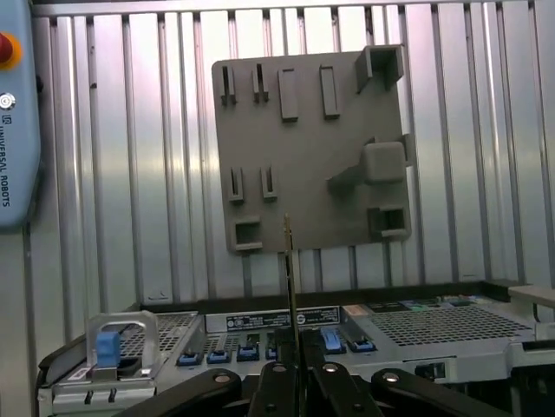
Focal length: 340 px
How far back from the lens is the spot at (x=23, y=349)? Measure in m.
0.368 metres

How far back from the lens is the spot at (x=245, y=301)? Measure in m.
0.369 metres

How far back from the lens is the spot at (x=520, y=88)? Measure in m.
0.402 metres

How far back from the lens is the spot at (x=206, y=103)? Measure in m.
0.386 metres

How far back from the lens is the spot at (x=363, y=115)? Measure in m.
0.386 metres

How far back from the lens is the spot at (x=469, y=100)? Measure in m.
0.400 metres

